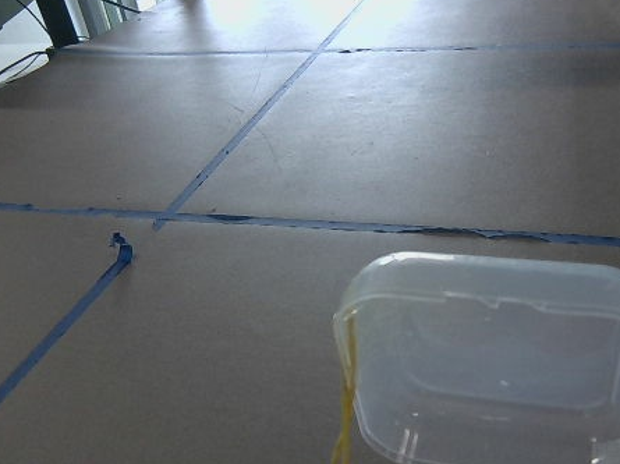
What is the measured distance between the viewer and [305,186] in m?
0.550

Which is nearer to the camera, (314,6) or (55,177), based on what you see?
(55,177)

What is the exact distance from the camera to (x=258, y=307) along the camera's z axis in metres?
0.420

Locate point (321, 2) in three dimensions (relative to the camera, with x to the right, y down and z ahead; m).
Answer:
(0.019, -0.383, 1.079)

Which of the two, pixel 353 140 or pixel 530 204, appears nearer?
pixel 530 204

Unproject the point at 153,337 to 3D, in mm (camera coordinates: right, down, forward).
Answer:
(-96, 65, 411)

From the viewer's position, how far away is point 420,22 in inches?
35.79

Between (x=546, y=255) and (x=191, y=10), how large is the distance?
0.908 metres

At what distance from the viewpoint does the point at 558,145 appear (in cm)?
54.6

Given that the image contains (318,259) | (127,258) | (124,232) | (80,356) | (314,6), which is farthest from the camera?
(314,6)

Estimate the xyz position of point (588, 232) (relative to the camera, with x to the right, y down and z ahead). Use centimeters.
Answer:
(19.2, 0.0, 43.4)

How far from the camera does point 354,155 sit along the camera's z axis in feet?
1.922

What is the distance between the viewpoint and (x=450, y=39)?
0.827 m

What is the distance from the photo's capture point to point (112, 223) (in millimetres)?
541

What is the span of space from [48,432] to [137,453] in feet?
0.187

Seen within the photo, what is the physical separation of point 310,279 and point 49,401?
17.0 cm

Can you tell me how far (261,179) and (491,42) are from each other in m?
0.403

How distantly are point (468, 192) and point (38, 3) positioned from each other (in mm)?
858

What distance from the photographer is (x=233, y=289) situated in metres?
0.441

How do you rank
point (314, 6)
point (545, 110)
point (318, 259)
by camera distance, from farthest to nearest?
point (314, 6), point (545, 110), point (318, 259)

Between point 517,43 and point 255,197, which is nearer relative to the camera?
point 255,197

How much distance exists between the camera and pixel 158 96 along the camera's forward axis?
790 mm

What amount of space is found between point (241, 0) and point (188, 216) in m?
0.744
